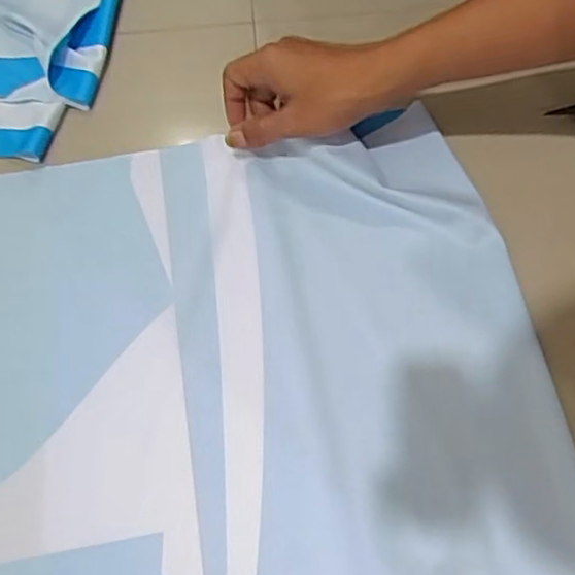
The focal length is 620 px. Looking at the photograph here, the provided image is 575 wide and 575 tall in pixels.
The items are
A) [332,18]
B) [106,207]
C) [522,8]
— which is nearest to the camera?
[522,8]

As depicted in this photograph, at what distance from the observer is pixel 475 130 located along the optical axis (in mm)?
555

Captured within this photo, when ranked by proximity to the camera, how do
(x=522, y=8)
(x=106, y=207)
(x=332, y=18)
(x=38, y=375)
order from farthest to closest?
(x=332, y=18) > (x=106, y=207) > (x=38, y=375) > (x=522, y=8)

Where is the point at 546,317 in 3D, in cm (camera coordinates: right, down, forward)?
(20.1, 2.4, 46.8)

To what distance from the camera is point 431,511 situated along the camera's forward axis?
0.410 meters

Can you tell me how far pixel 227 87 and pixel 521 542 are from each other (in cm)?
41.7

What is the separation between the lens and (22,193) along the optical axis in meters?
0.545

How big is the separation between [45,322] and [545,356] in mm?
391

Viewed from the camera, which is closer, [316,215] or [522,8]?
[522,8]

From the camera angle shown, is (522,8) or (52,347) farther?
(52,347)

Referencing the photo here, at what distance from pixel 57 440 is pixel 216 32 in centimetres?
41.7

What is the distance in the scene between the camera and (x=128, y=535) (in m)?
0.420

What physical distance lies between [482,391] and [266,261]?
0.199 meters

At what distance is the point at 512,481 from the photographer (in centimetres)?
41.7

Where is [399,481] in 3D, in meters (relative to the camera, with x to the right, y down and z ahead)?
(0.078, 0.136, 0.421)

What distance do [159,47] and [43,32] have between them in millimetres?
106

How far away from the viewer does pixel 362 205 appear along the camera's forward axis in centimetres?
52.3

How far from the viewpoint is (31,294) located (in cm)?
51.5

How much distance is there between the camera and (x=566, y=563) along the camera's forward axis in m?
0.389

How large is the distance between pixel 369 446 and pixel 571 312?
0.192 m

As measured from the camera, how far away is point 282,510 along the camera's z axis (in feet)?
1.363

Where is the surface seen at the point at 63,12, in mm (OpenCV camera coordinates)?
(-214, -262, 632)

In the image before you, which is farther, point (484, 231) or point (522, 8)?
point (484, 231)
